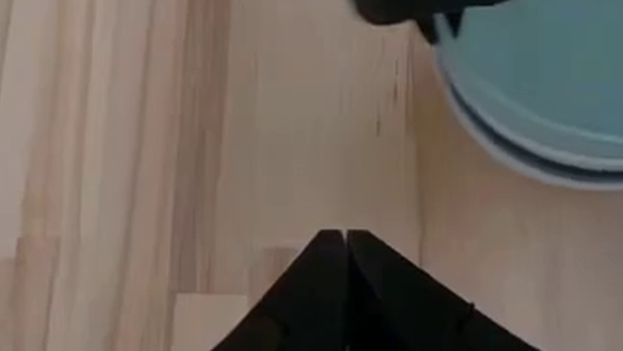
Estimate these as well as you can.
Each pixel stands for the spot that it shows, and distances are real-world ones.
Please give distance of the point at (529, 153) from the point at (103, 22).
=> Approx. 27.4 centimeters
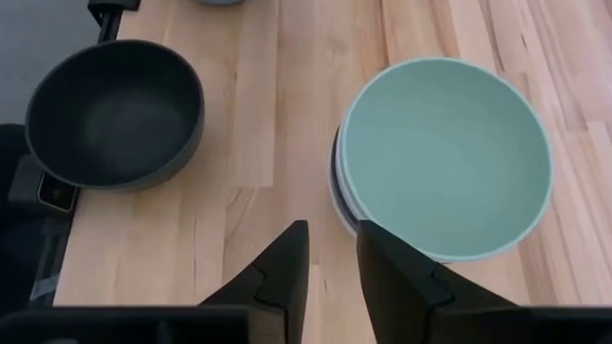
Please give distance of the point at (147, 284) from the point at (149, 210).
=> Approx. 7.0 centimeters
